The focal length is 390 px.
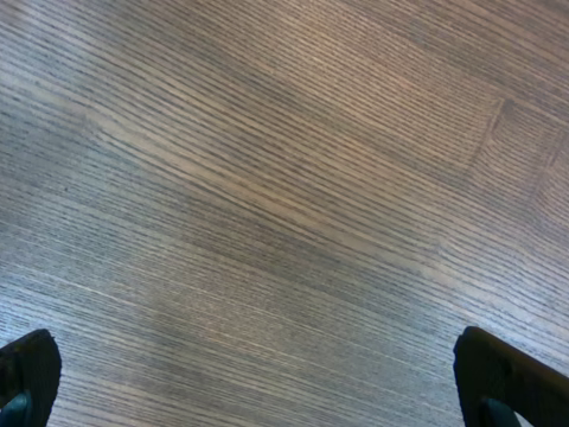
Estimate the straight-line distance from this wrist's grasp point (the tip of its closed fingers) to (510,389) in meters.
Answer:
0.05

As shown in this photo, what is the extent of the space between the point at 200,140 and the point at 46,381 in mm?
105

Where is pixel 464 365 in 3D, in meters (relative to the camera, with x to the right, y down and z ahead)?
(0.042, 0.035, 0.092)

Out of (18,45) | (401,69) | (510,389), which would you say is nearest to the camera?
(510,389)

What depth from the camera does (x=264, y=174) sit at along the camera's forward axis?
0.17 m

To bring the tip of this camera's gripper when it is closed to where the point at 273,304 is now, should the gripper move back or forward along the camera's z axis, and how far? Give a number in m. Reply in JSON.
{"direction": "forward", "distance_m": 0.076}

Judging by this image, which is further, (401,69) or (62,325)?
(401,69)

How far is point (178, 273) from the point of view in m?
0.16

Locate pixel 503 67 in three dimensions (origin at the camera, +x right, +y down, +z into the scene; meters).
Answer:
(0.104, -0.070, 0.189)

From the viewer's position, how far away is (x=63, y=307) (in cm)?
15.2

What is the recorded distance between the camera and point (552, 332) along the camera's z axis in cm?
20.1

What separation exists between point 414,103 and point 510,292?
0.341 feet

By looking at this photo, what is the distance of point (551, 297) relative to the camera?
0.20 metres

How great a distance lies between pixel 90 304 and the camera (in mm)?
154

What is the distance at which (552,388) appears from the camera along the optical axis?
0.233ft

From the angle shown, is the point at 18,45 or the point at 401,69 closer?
the point at 18,45

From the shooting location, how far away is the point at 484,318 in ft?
0.63

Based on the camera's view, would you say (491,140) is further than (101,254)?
Yes

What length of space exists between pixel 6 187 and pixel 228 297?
100 mm

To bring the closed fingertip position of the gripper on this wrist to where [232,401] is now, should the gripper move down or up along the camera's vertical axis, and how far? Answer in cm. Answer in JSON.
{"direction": "down", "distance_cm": 4.9}

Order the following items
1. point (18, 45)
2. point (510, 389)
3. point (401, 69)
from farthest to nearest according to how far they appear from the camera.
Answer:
1. point (401, 69)
2. point (18, 45)
3. point (510, 389)

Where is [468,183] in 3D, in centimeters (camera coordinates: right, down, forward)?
(8.7, -1.4, 18.8)

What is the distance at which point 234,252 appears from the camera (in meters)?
0.17

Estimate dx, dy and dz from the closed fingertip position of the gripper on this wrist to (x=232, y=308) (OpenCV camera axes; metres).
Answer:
(-0.016, 0.008, 0.072)

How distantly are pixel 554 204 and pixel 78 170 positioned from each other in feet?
0.73

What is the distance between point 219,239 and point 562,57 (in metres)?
0.19

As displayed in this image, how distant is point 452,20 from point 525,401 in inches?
6.66
